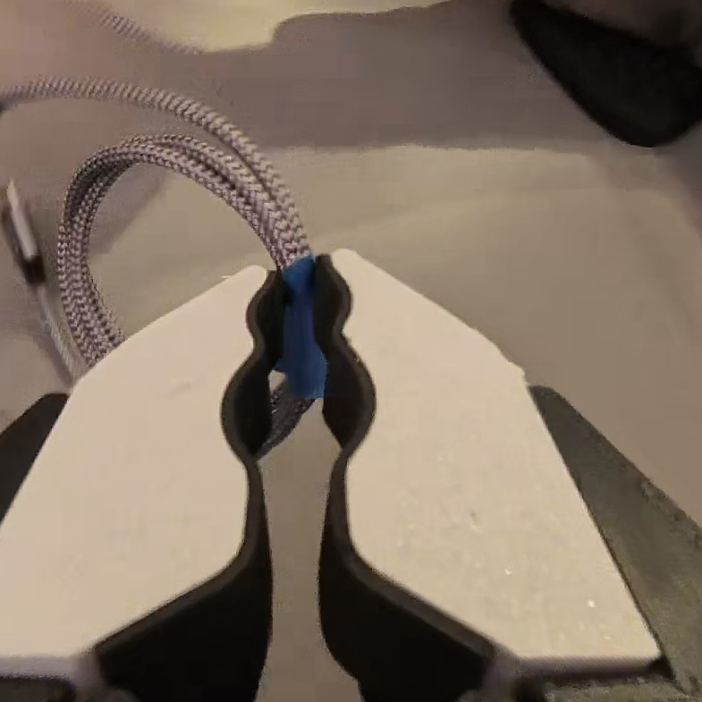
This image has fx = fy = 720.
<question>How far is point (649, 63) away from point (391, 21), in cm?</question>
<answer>Around 16.1 cm.</answer>
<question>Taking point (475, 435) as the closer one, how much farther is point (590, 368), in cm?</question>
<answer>Around 22.4 cm.</answer>
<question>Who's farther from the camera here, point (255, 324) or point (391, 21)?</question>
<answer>Point (391, 21).</answer>
